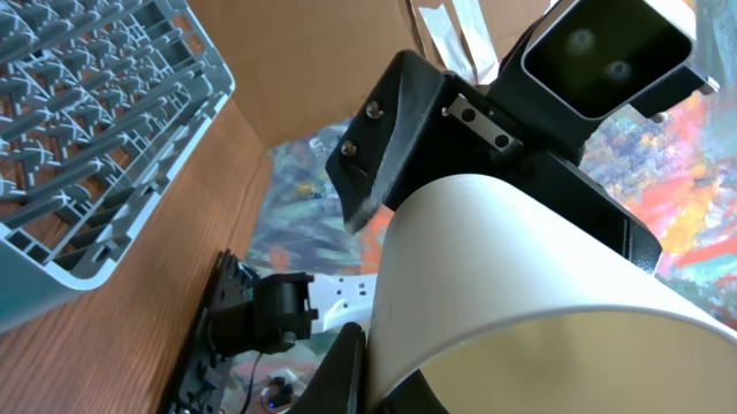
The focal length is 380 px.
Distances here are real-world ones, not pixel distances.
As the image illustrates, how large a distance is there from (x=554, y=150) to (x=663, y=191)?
1.272m

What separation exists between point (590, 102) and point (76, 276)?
361 millimetres

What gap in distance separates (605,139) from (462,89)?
1095 mm

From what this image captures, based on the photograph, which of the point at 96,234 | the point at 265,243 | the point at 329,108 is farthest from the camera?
the point at 265,243

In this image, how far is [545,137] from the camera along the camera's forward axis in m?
0.171

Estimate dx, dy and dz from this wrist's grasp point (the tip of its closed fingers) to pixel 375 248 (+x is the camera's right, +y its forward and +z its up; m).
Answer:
(0.020, 1.009, -0.086)

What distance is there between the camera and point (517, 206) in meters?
0.097

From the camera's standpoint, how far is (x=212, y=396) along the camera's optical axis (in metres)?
0.451

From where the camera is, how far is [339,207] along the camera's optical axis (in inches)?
40.88

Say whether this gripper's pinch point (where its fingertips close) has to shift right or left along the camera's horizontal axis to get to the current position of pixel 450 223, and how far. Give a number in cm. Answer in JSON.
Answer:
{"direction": "right", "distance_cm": 2.2}

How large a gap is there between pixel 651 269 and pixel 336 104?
784 millimetres

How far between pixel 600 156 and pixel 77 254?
48.37 inches

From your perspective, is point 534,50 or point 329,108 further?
point 329,108

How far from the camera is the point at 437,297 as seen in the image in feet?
0.230

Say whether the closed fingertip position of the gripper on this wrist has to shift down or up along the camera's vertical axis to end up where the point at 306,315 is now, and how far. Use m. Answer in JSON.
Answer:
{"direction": "down", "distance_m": 0.092}

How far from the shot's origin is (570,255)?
2.78 inches

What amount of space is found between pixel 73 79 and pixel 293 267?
0.809 meters

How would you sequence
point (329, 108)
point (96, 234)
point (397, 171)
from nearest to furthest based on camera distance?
1. point (397, 171)
2. point (96, 234)
3. point (329, 108)

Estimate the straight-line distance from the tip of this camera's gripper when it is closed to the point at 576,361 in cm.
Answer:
6.2

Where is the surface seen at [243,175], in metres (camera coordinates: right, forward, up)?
(-0.261, 0.773, 0.068)

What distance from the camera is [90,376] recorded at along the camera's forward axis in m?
0.353

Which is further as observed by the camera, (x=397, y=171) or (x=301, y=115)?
(x=301, y=115)

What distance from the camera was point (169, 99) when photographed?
1.885 feet

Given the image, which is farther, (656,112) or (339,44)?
(339,44)

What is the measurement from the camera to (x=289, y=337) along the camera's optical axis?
42.4 centimetres

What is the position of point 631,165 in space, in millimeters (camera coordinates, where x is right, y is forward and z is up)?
(781, 1105, 129)

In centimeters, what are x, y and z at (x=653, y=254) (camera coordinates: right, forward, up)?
(12.1, 15.8, -2.0)
